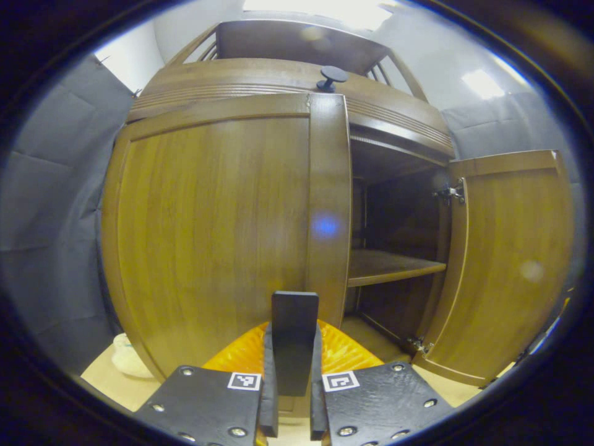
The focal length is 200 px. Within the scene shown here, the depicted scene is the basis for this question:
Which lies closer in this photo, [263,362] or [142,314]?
[263,362]

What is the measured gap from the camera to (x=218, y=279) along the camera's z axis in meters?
0.16

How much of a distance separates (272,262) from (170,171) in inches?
5.37

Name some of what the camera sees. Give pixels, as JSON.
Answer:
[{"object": "round dark knob", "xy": [331, 75]}]

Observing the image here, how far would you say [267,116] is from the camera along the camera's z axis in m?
0.16

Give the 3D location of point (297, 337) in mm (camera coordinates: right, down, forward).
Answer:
(1, 78, 101)

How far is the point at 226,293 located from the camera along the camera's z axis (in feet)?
0.52

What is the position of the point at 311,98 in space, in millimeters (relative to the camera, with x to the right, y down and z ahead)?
(16, -134, 153)

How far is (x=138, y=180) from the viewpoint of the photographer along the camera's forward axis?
0.495 feet

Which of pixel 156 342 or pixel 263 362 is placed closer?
pixel 263 362

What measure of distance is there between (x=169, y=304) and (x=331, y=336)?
0.16 metres

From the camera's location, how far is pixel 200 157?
6.15 inches

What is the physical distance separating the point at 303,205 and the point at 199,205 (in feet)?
0.30

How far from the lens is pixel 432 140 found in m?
0.22

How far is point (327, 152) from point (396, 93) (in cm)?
21.8

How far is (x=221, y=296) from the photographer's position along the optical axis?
15.9cm

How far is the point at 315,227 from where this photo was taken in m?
0.16

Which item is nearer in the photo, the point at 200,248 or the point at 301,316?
the point at 301,316
